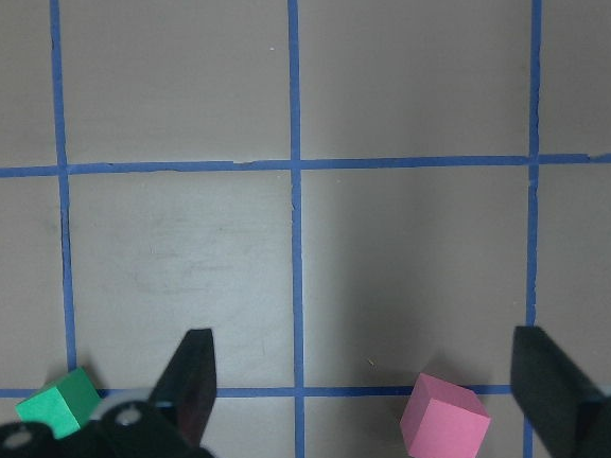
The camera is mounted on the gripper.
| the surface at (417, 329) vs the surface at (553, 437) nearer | The surface at (553, 437). |
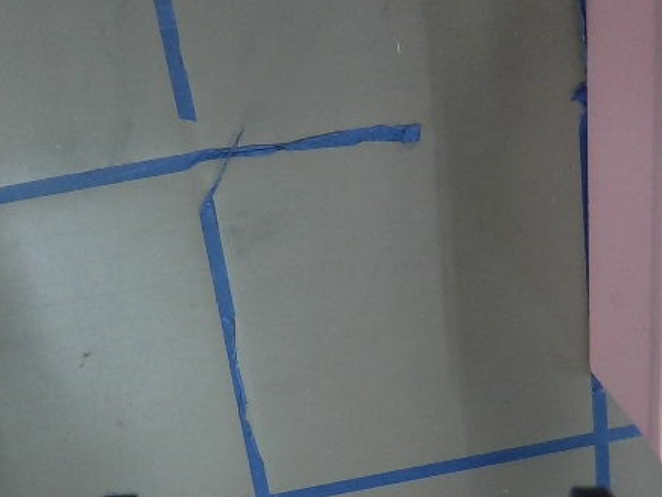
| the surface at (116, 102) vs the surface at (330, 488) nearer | The surface at (116, 102). |
